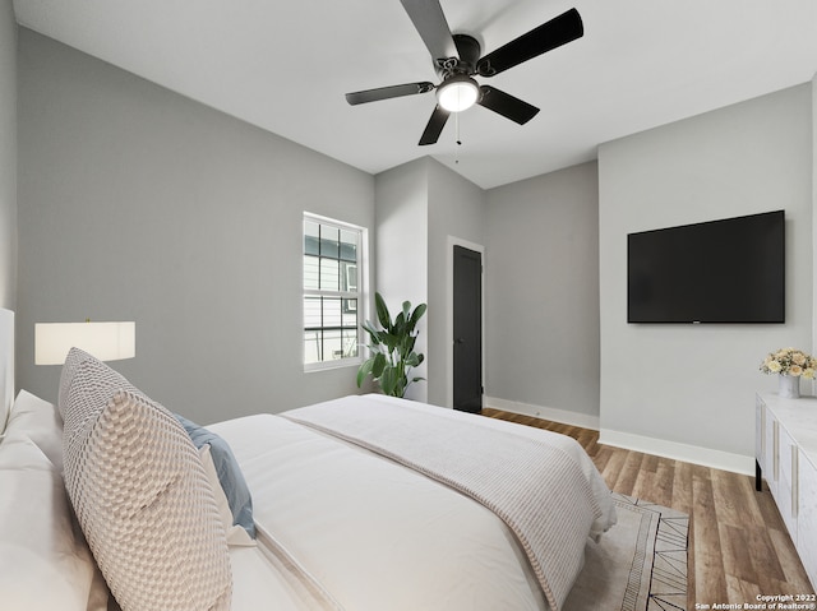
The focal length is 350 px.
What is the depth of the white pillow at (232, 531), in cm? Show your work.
Edges: (198, 449), (245, 547)
True size ≈ 26.1 cm
Size in pixels = √((245 − 198)² + (547 − 449)²) = 109 px
Depth = focal length × true size / size in pixels = 350 × 26.1 / 109 = 83.8 cm
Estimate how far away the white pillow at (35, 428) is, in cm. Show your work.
Edges: (4, 434), (62, 464)
True size ≈ 18.6 cm
Size in pixels = √((62 − 4)² + (464 − 434)²) = 65 px
Depth = focal length × true size / size in pixels = 350 × 18.6 / 65 = 100.2 cm
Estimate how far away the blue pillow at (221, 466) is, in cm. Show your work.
Edges: (190, 420), (253, 539)
True size ≈ 35.9 cm
Size in pixels = √((253 − 190)² + (539 − 420)²) = 135 px
Depth = focal length × true size / size in pixels = 350 × 35.9 / 135 = 93.1 cm
